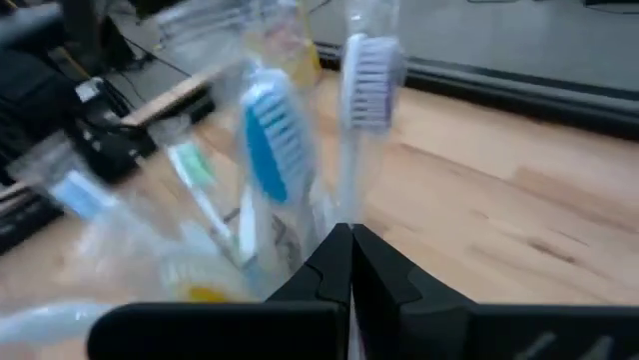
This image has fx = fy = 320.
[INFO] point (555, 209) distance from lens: 0.26 m.
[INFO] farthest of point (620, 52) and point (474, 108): Point (620, 52).
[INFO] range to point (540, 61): 1.87 m.
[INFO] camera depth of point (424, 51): 2.31 m.
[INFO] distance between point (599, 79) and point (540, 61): 0.33 m.
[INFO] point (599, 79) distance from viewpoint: 1.63 m.
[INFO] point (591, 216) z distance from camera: 0.25 m.
